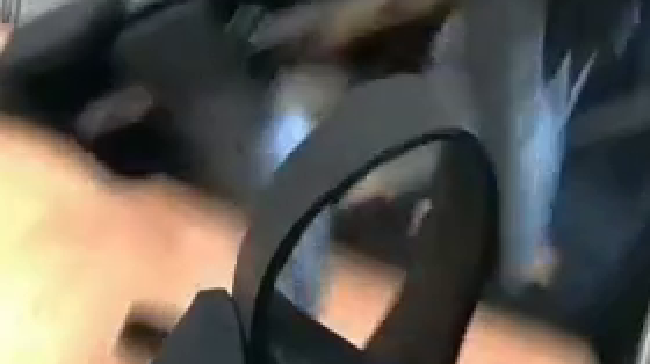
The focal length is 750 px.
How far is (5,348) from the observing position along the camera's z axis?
384 millimetres

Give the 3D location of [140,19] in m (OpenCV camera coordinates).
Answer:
(-0.047, -0.041, 0.186)

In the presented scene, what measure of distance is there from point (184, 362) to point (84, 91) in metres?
0.141

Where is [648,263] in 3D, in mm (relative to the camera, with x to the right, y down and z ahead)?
(232, 61, 609)

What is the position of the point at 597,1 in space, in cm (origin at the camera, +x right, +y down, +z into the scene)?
(5.7, -3.9, 17.9)

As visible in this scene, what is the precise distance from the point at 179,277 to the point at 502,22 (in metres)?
0.392

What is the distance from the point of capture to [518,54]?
0.155m

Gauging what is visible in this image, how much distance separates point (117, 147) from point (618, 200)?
47.1 centimetres

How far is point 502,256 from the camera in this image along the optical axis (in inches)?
5.43

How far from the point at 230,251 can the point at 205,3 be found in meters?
0.395

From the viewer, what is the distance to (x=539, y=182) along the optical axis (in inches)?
6.03

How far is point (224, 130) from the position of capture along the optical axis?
0.171 metres

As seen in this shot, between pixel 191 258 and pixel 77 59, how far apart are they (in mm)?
356

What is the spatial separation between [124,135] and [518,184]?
0.385ft

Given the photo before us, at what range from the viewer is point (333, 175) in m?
0.102

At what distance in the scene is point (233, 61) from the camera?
0.602 feet

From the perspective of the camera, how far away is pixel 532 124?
0.508ft

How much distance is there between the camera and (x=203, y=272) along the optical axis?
52.5cm
